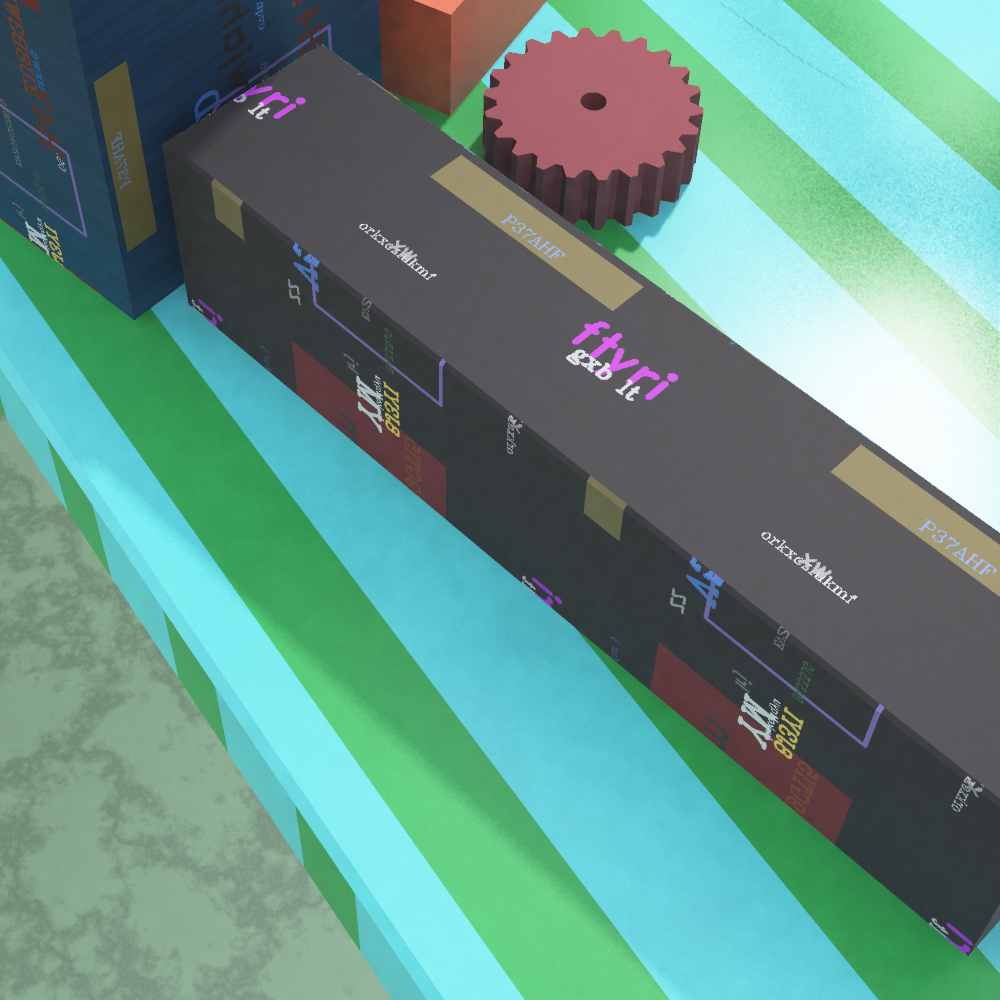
farthest of pixel (39,836) and pixel (207,67): Pixel (39,836).
the gear at (593,126) depth (from camera): 40.1 cm.
nearest pick (pixel (95,982), pixel (337,403)): Pixel (337,403).
